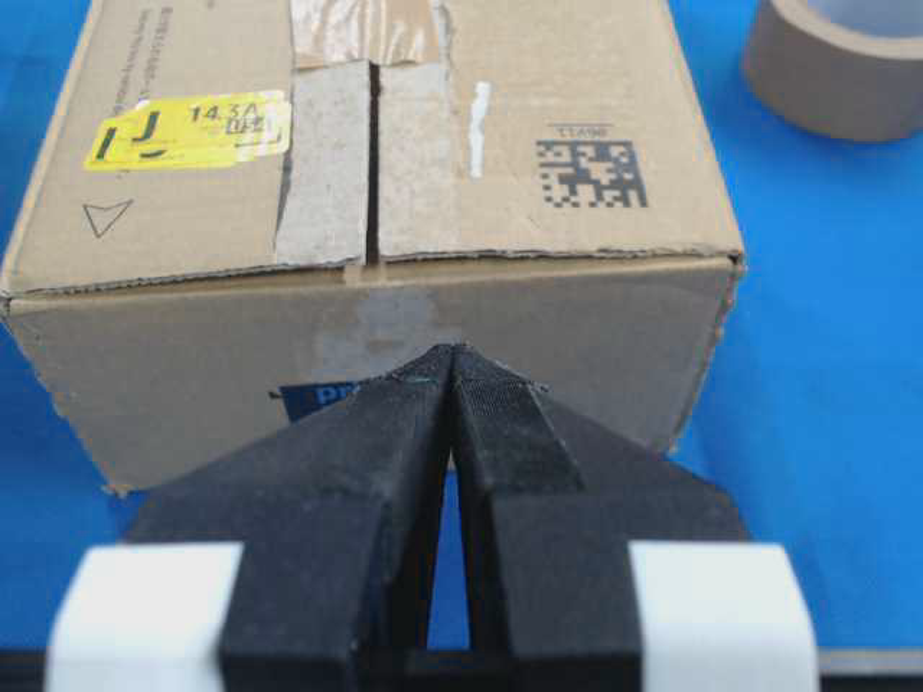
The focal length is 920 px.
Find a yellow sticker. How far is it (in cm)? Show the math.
Pixel: (225, 130)
Edges: (95, 140), (290, 125)
Span in pixels = √((290 − 95)² + (140 − 125)²) = 196 px
True span ≈ 5.9 cm
Depth = focal length × true span ÷ span in pixels = 920 × 5.9 ÷ 196 = 27.7 cm
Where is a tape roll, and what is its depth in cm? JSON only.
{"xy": [834, 65], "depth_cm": 41.7}
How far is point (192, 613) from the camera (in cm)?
6.3
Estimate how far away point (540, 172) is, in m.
0.264
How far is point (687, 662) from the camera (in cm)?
6.2
